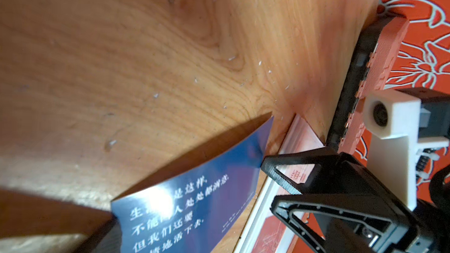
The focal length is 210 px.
Q1. how much left or right till im lined up with the navy blue card at 178,217
Measure in inches. Reply in plain English.
A1. About 1.0 inches to the left, I think.

Q2. In the direction the gripper is pointing, how far off is the navy blue card at 178,217 (inches)? Reply in plain English.
A2. 0.9 inches more.

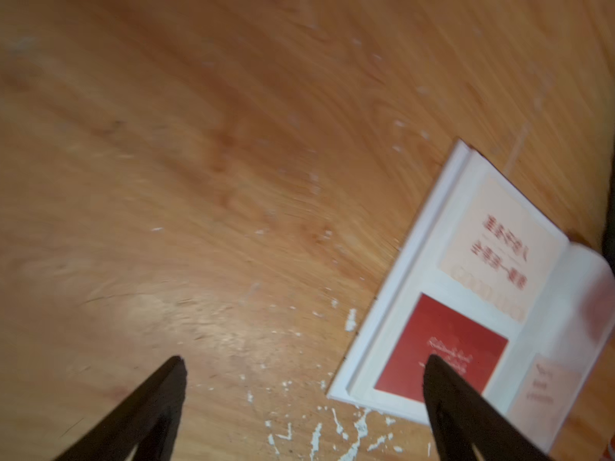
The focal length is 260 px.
Q3. how much left or right till im lined up with the red card at 439,332
Measure in inches. Reply in plain English.
A3. About 5.1 inches to the right, I think.

Q4. In the direction the gripper is pointing, how far off is the red card at 439,332 (inches)? Reply in plain English.
A4. 4.5 inches more.

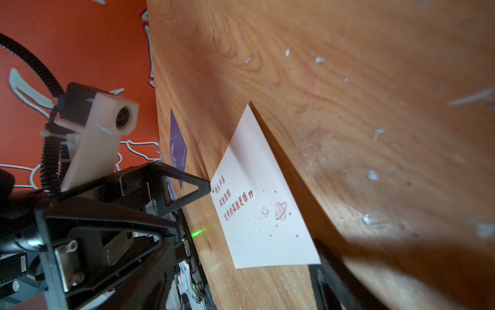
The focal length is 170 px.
Q5. how much left or right till im lined up with the card at 263,226
Measure in inches. Reply in plain English.
A5. About 0.6 inches to the right, I think.

Q6. In the direction the gripper is pointing, how far off is the card at 263,226 (inches)? Reply in plain English.
A6. 1.4 inches more.

